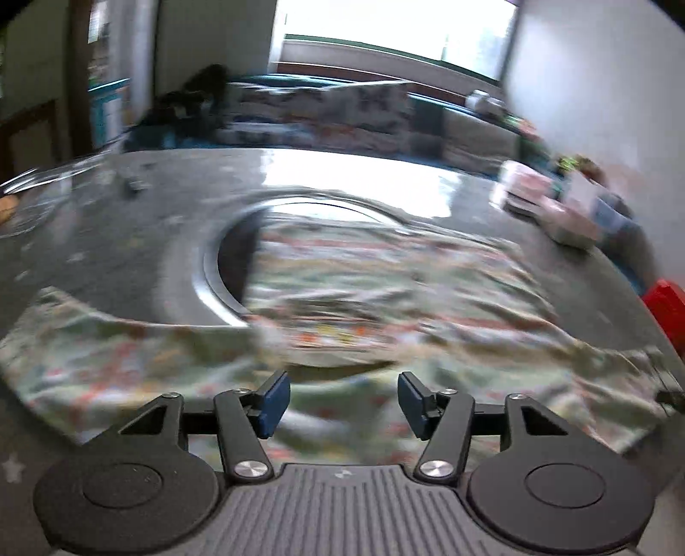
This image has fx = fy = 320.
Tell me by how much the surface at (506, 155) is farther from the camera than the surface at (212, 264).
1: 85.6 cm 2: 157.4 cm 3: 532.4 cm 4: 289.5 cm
2
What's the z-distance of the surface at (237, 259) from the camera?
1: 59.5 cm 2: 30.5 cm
2
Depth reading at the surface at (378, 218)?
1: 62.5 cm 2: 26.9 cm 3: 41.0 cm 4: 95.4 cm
3
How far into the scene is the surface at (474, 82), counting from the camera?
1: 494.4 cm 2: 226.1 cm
2
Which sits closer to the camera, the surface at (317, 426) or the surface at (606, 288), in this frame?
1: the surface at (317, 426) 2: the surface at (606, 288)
1
